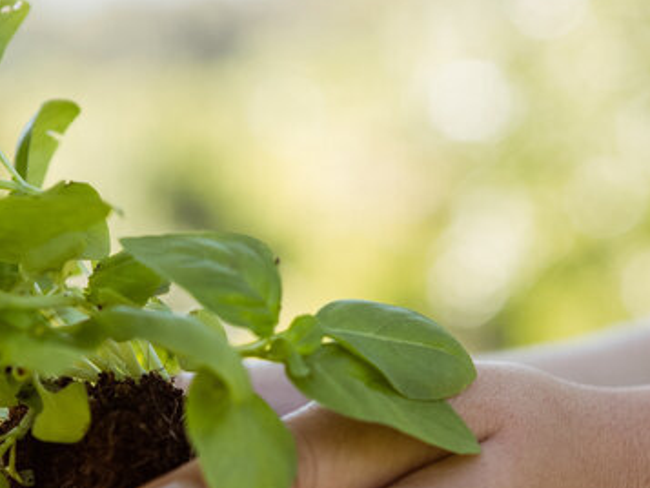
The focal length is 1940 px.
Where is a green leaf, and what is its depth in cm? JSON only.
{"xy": [379, 399], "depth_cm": 30.3}
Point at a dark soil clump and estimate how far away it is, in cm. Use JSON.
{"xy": [84, 472], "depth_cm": 32.5}
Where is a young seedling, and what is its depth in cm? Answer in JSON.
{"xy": [73, 306], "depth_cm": 31.9}
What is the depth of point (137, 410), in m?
0.327
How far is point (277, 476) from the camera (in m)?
0.287
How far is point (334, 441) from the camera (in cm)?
31.5
